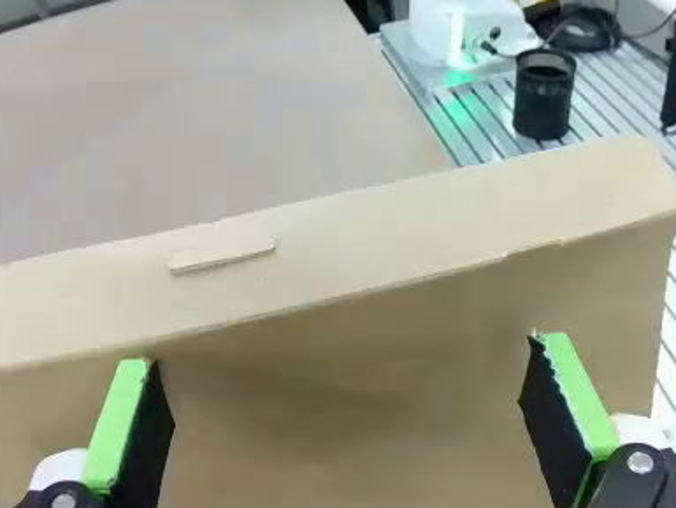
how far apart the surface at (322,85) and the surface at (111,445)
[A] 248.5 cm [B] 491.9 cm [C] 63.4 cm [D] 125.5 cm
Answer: [C] 63.4 cm
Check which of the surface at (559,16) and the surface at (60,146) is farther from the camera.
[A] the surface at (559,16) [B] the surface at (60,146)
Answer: [A] the surface at (559,16)
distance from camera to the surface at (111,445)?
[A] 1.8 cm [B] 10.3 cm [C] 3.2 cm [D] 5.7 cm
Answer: [B] 10.3 cm
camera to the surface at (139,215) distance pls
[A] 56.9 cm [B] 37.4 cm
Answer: [A] 56.9 cm
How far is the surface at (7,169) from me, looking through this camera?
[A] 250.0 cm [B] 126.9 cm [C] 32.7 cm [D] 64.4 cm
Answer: [D] 64.4 cm
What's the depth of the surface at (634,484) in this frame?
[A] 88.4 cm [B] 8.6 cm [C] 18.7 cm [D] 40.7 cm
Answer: [B] 8.6 cm
